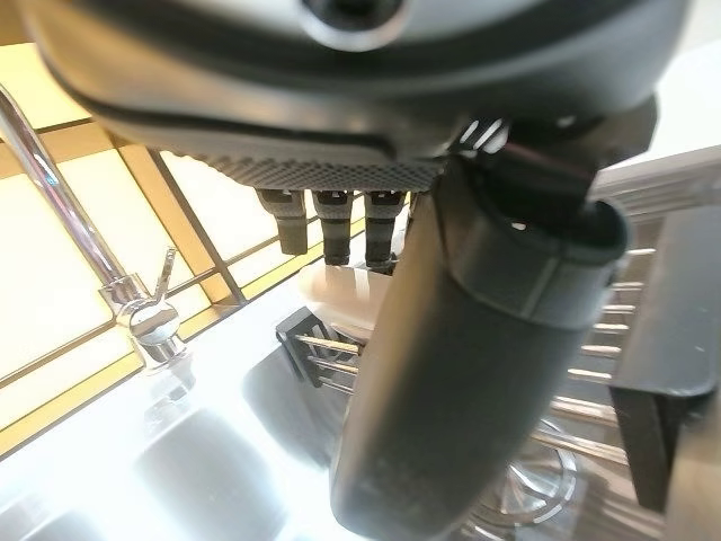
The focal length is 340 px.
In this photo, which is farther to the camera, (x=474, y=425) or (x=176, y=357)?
(x=176, y=357)

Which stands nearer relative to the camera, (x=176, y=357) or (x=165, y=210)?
(x=176, y=357)

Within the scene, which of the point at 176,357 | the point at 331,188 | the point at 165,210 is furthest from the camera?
the point at 165,210

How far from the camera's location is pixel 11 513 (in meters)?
0.247

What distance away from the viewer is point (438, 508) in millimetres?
70

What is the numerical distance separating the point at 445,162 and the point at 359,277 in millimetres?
130

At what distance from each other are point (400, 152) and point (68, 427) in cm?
37.9

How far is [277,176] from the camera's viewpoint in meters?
0.077

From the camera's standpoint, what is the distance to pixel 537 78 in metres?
0.044

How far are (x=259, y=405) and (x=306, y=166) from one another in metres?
0.351

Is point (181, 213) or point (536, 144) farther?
point (181, 213)

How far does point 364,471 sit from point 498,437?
0.029 meters

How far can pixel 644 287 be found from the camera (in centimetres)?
20.8

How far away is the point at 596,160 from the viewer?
52mm

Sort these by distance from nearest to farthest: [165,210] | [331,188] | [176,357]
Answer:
[331,188] → [176,357] → [165,210]

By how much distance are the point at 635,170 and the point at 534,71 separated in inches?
15.25

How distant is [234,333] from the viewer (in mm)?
393

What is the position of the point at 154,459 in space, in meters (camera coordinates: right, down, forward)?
(-0.198, 0.154, 0.306)

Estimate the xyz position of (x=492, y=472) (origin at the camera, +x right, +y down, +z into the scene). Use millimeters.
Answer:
(22, 35, 64)

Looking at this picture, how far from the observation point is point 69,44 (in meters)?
0.041

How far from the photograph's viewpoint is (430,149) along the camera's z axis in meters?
0.060

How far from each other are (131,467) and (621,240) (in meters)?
0.385

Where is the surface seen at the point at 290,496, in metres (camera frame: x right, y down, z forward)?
(-0.096, 0.233, 0.380)
